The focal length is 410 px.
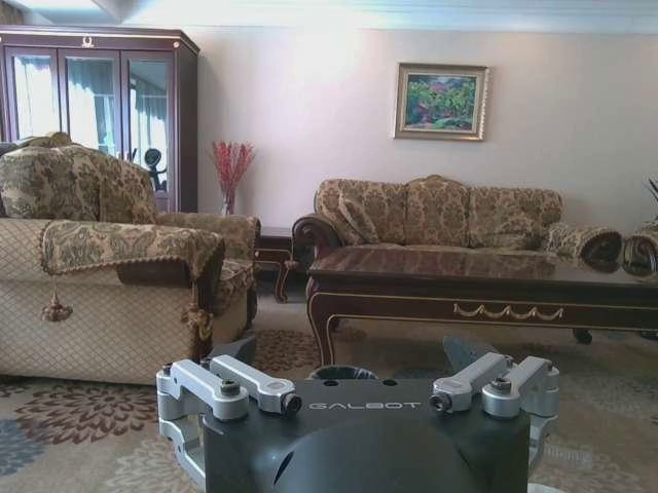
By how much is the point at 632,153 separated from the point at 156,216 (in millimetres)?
3944

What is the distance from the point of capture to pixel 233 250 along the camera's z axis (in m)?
2.292

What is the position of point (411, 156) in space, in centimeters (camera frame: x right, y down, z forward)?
(73.4, -86.6, 366.5)

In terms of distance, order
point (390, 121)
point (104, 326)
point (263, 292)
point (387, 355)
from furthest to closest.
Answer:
point (390, 121) > point (263, 292) > point (387, 355) > point (104, 326)

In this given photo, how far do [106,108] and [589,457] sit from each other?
152.85 inches

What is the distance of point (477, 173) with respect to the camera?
3657 millimetres

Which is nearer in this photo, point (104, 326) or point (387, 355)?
point (104, 326)

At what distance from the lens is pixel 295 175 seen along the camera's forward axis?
373.0cm

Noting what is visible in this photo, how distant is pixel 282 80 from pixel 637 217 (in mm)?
3425

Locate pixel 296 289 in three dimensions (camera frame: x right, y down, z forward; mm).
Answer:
(-290, 316, 3469)

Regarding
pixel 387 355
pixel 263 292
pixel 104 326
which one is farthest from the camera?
pixel 263 292

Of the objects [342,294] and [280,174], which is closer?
[342,294]

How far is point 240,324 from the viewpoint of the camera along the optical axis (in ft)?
7.281

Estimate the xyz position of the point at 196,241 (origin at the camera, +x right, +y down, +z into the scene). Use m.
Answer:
(-0.477, -0.037, 1.445)

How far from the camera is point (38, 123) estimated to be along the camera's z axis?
11.281 feet

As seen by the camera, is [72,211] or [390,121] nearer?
[72,211]

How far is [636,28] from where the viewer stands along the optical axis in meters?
3.442

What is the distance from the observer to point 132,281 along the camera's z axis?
4.654 feet

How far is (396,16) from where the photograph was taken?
11.535 ft

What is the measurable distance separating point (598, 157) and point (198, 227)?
3470 mm

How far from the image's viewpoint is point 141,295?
149.7 cm

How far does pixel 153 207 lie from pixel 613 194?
3.798 meters

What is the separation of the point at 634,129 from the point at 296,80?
3026 mm
